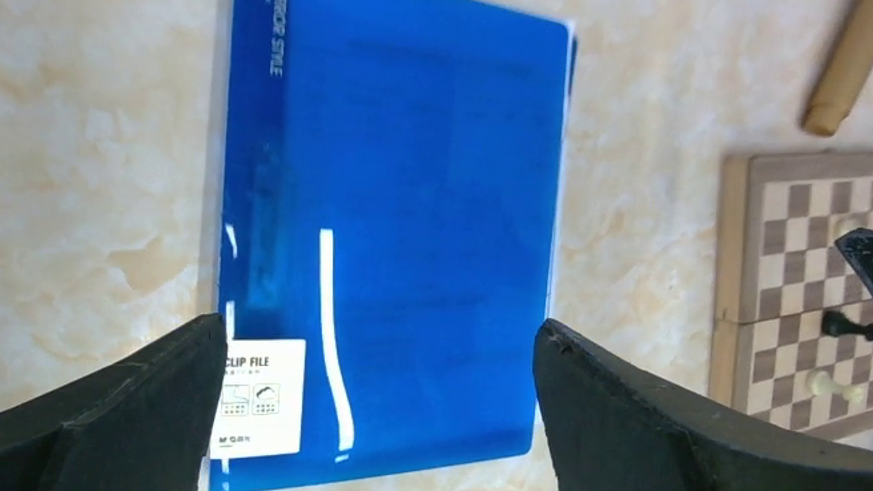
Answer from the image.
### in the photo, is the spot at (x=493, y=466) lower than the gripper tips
yes

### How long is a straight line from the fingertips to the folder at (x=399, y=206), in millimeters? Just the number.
237

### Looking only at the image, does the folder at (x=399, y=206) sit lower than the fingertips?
no

